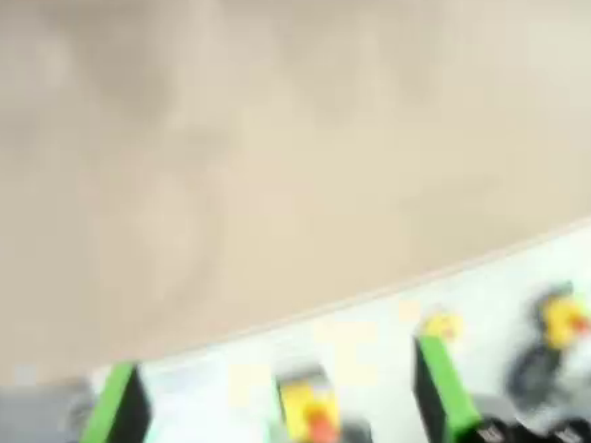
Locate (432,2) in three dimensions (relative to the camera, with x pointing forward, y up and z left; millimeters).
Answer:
(418, 208, -132)

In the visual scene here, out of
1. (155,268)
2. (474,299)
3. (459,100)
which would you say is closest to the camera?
(155,268)

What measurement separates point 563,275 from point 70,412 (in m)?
1.503

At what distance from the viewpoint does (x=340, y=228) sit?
0.464 m

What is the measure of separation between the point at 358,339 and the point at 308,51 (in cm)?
44.2

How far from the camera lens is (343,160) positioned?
442mm

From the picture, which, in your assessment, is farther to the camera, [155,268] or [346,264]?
[346,264]

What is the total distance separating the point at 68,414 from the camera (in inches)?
56.28

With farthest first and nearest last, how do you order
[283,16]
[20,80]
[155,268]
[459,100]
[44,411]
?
[44,411]
[459,100]
[155,268]
[283,16]
[20,80]

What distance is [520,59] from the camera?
0.469 m

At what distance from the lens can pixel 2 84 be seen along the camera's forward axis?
32.7 cm

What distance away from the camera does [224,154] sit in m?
0.406

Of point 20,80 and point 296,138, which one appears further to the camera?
point 296,138

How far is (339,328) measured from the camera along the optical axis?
0.677 m

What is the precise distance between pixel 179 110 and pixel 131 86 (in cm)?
4.4

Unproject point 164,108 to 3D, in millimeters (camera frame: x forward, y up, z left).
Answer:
(377, 92, 106)

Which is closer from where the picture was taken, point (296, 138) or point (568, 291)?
point (296, 138)

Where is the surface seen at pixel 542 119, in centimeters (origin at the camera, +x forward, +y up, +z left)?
(50.2, 11.7, -28.5)

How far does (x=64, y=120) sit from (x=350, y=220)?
273 mm

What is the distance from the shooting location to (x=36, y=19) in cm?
32.1

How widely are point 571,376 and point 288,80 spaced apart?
922mm

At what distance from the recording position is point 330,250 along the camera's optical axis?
1.536ft

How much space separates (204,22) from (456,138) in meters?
0.271
